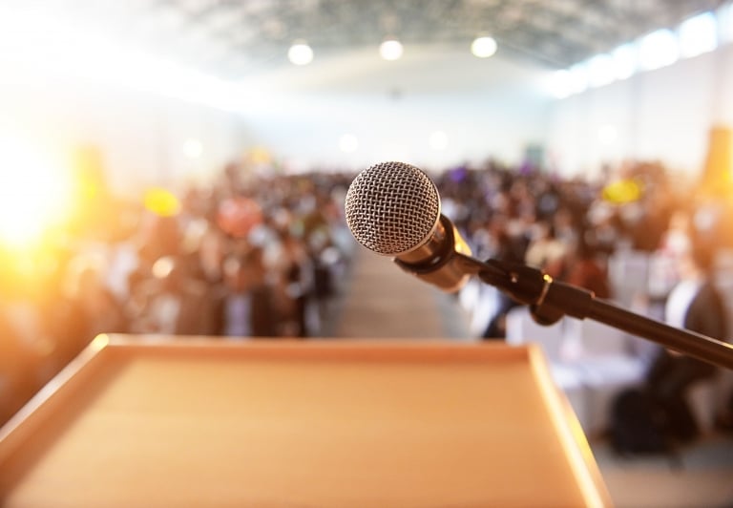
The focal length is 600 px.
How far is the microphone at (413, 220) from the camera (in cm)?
70.0
